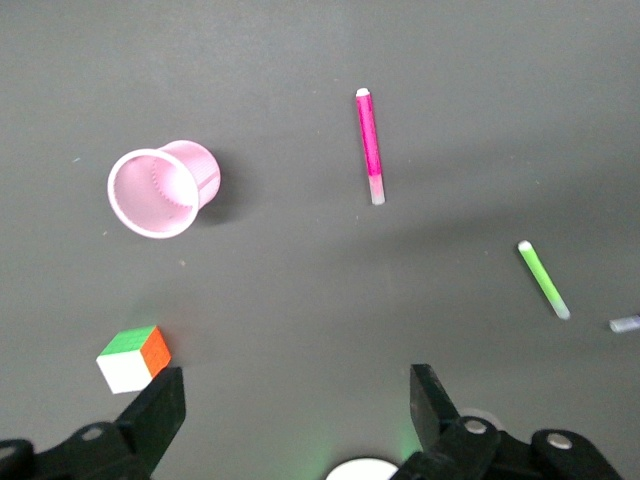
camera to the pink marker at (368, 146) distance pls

~445 mm

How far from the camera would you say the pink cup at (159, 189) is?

~465 mm

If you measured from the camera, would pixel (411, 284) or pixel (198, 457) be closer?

Pixel (411, 284)

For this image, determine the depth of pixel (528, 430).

~617 mm

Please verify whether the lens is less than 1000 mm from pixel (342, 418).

Yes

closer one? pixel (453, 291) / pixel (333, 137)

Pixel (333, 137)

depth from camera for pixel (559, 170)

~459 mm

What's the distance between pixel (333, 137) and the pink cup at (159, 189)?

~217 mm

